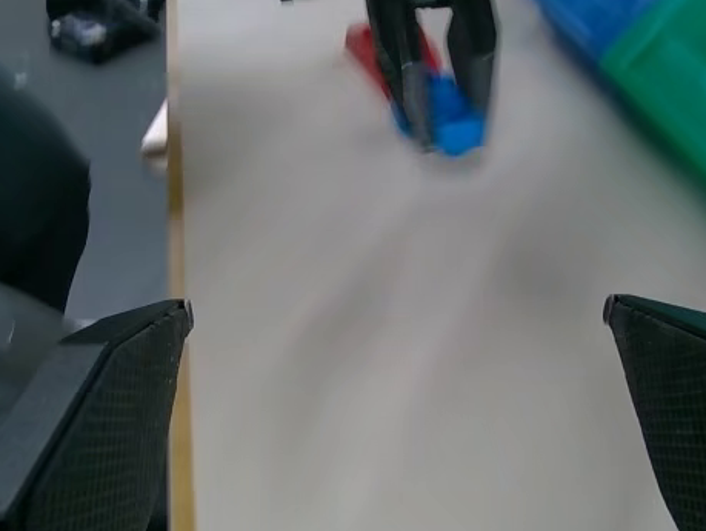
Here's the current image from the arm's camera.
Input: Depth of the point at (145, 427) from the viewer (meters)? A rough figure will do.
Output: 0.08 meters
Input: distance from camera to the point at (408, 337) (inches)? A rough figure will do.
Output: 8 inches
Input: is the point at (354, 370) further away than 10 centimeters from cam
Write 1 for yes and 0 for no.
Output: 1
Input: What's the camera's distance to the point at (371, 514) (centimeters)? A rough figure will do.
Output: 16 centimeters
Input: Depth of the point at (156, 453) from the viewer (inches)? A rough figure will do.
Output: 3 inches
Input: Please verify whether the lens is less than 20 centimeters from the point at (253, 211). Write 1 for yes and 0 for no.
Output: 0
